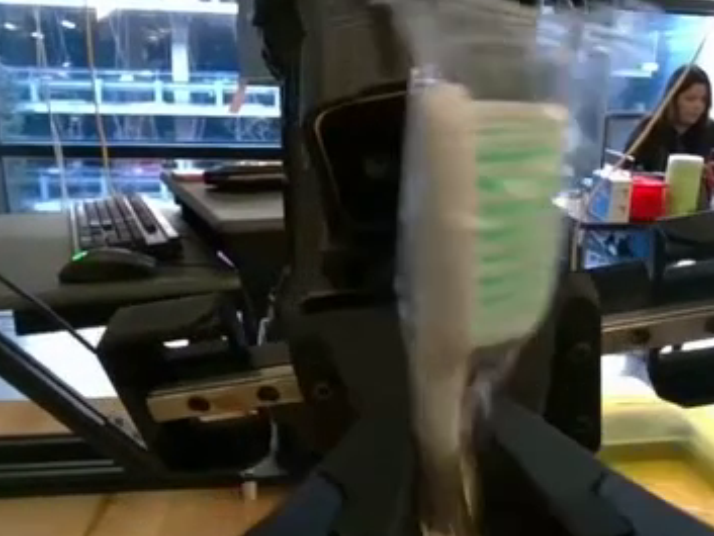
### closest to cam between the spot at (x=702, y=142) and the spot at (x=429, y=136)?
The spot at (x=429, y=136).

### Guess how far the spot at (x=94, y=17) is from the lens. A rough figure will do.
Roughly 124 in.

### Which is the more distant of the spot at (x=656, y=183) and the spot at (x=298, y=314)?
The spot at (x=656, y=183).

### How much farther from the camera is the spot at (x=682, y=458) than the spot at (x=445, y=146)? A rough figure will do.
Roughly 19 in.

